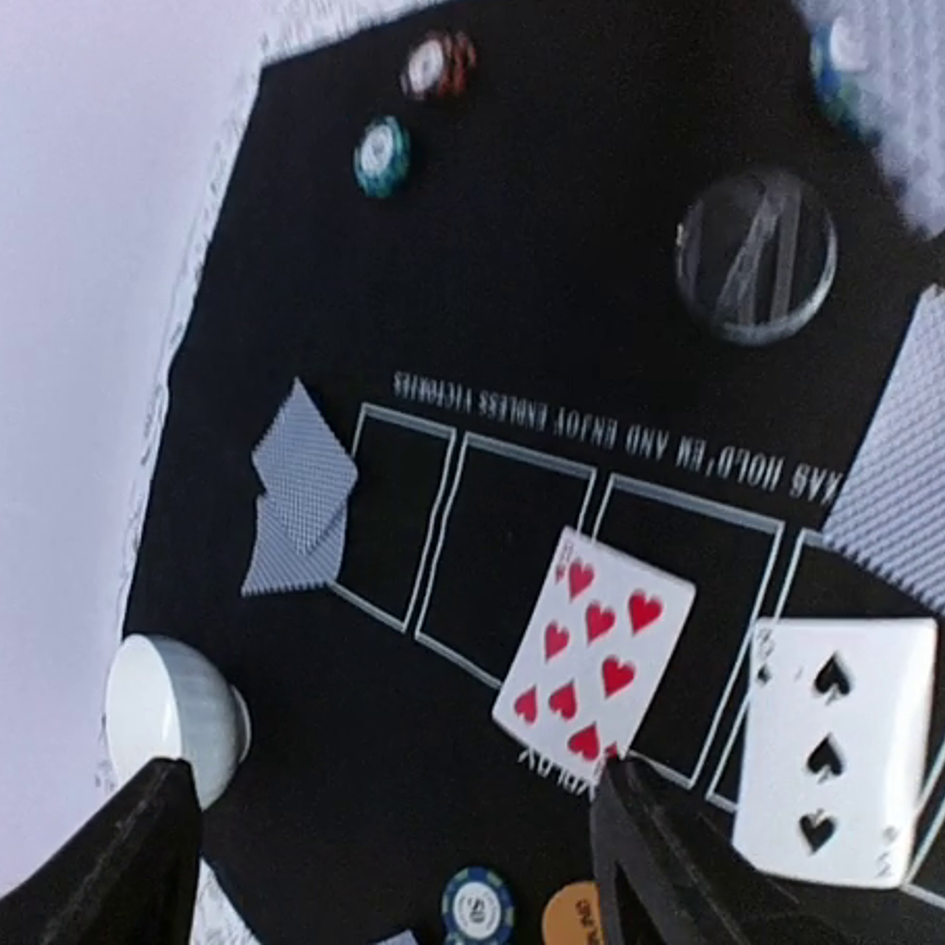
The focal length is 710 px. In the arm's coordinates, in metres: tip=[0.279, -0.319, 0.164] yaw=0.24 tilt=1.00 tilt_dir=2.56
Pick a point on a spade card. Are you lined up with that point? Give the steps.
Spade card: at (842, 686)
Where the gripper would land, going straight down: (758, 668)
Error right in the picture ≈ 0.028 m
Error up in the picture ≈ -0.006 m
Picture right, in the arm's axes = (cos(yaw), sin(yaw)) = (cos(0.24), sin(0.24)) = (0.971, 0.238)
Picture up, in the arm's axes = (-sin(yaw), cos(yaw)) = (-0.238, 0.971)
Move = error right × picture right + error up × picture up = 0.028 × (0.971, 0.238) + (-0.006) × (-0.238, 0.971) = (0.029, 0.001) m
New position = tip + move = (0.279, -0.319) + (0.029, 0.001) = (0.308, -0.318) m
Distance to move = √(0.029² + 0.001²) = 0.029 m
Lined up (within 0.02 m)? 0.029 ≥ 0.02, so no
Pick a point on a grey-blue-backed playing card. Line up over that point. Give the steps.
Grey-blue-backed playing card: at (306, 468)
Where the gripper would land, going straight down: (758, 668)
Error right in the picture ≈ -0.240 m
Error up in the picture ≈ 0.098 m
Picture right, in the arm's axes = (cos(yaw), sin(yaw)) = (cos(0.24), sin(0.24)) = (0.971, 0.238)
Picture up, in the arm's axes = (-sin(yaw), cos(yaw)) = (-0.238, 0.971)
Move = error right × picture right + error up × picture up = -0.240 × (0.971, 0.238) + 0.098 × (-0.238, 0.971) = (-0.256, 0.038) m
New position = tip + move = (0.279, -0.319) + (-0.256, 0.038) = (0.023, -0.281) m
Distance to move = √((-0.256)² + 0.038²) = 0.259 m
Lined up to begin with (within 0.02 m)? 0.259 ≥ 0.02, so no
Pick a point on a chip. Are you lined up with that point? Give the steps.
Chip: at (476, 898)
Where the gripper would land, going straight down: (758, 668)
Error right in the picture ≈ -0.119 m
Error up in the picture ≈ -0.108 m
Picture right, in the arm's axes = (cos(yaw), sin(yaw)) = (cos(0.24), sin(0.24)) = (0.971, 0.238)
Picture up, in the arm's axes = (-sin(yaw), cos(yaw)) = (-0.238, 0.971)
Move = error right × picture right + error up × picture up = -0.119 × (0.971, 0.238) + (-0.108) × (-0.238, 0.971) = (-0.090, -0.133) m
New position = tip + move = (0.279, -0.319) + (-0.090, -0.133) = (0.189, -0.452) m
Distance to move = √((-0.090)² + (-0.133)²) = 0.161 m
Lined up (within 0.02 m)? 0.161 ≥ 0.02, so no
